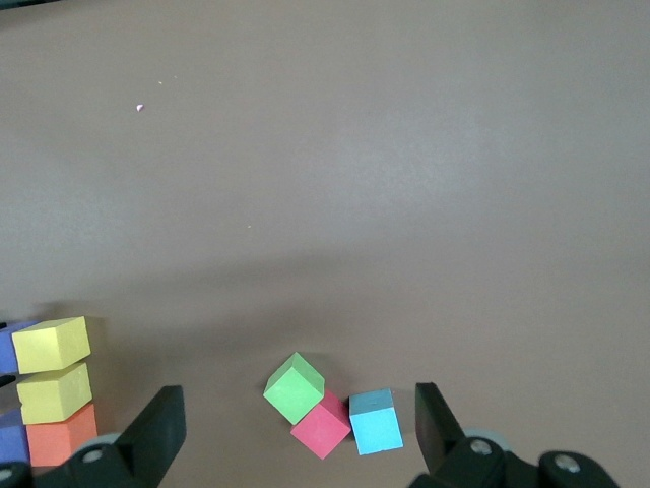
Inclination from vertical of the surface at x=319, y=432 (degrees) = 90 deg
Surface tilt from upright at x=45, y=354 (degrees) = 89 deg
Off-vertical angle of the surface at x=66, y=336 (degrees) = 0 deg
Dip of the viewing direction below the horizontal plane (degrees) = 84 deg
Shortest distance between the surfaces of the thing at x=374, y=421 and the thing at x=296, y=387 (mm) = 44 mm
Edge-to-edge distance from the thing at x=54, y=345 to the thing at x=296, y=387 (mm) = 275 mm
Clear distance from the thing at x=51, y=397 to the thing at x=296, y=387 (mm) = 278 mm
